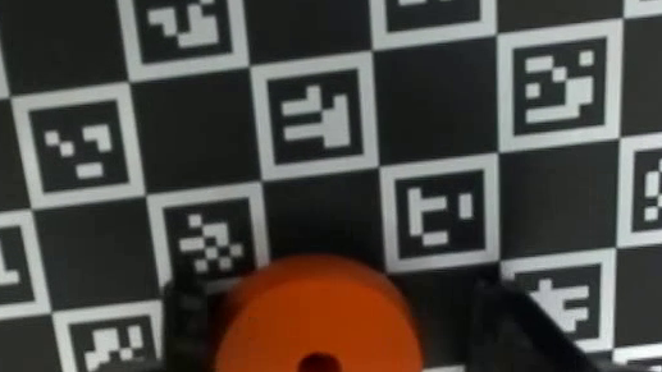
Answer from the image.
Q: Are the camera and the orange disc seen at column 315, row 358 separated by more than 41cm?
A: No.
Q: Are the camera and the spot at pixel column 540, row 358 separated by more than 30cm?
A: No.
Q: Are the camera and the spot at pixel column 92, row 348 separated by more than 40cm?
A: No.
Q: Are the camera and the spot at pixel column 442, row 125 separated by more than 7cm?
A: Yes.
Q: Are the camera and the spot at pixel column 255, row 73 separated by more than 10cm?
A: Yes.
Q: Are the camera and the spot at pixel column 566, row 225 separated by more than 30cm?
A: No.
